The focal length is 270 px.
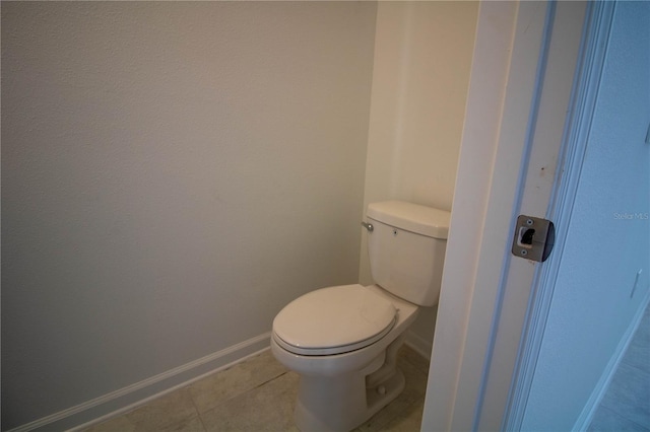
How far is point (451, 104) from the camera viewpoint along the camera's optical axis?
1.09 metres

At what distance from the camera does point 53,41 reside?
75 cm

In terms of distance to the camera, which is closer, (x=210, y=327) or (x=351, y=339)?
(x=351, y=339)

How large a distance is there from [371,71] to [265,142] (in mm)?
668

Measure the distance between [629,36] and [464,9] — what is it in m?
0.82

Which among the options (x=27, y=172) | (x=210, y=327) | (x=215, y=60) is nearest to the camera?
(x=27, y=172)

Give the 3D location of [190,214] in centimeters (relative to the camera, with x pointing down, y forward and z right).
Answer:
(-1, 104, -52)

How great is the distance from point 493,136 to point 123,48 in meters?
1.05

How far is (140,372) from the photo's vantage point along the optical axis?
3.49ft

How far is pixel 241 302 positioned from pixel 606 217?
48.8 inches

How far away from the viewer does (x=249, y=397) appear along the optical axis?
3.67 feet

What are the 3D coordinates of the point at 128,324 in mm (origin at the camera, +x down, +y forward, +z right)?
(400, 1005, -726)

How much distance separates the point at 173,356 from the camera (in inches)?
44.3

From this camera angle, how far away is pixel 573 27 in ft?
0.93

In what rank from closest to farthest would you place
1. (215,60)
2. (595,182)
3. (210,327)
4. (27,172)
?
(595,182), (27,172), (215,60), (210,327)

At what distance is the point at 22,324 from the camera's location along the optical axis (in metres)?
0.84

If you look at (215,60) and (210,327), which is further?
(210,327)

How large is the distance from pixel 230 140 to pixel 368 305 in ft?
2.71

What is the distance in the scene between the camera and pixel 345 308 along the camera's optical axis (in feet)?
3.25

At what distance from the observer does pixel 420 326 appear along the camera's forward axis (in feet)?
4.42

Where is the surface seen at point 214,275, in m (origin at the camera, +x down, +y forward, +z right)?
(0.25, 1.15, -0.47)

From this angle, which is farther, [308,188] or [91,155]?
[308,188]

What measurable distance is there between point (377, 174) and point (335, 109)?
0.39 metres
